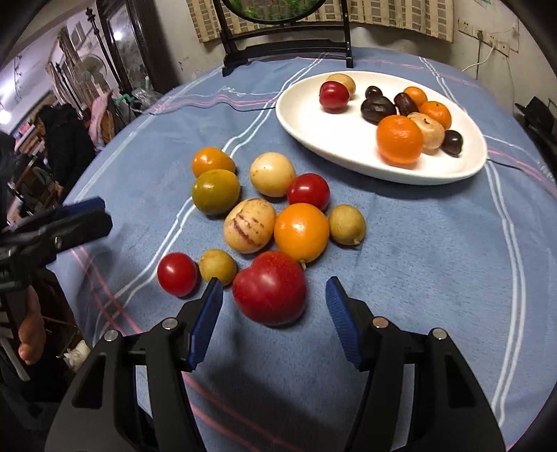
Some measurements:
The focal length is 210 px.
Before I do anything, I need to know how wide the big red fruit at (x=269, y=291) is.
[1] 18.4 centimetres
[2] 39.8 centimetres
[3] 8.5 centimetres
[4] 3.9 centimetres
4

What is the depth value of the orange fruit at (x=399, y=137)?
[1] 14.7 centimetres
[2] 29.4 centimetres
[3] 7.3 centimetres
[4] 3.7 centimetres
1

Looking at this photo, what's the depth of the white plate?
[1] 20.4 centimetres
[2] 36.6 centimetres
1

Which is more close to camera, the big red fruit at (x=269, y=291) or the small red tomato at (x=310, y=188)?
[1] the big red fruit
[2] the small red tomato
1

